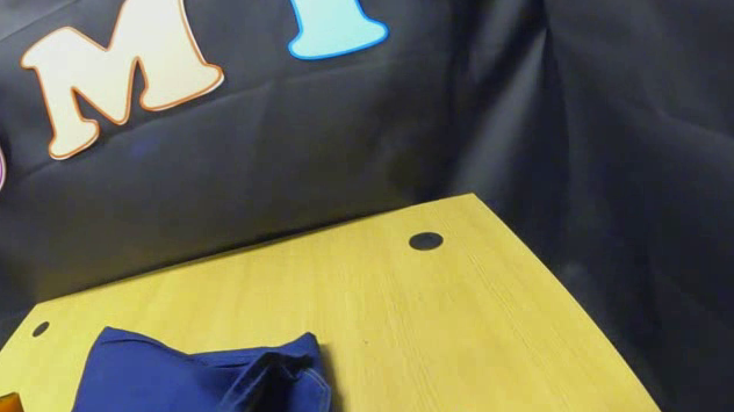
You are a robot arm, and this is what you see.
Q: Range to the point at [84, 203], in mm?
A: 586
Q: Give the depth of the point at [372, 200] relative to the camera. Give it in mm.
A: 736
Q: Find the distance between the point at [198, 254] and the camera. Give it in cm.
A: 69.4
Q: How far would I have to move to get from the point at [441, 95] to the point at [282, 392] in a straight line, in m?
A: 0.621
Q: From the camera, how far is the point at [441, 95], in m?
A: 0.678
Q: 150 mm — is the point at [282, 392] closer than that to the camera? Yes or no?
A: no
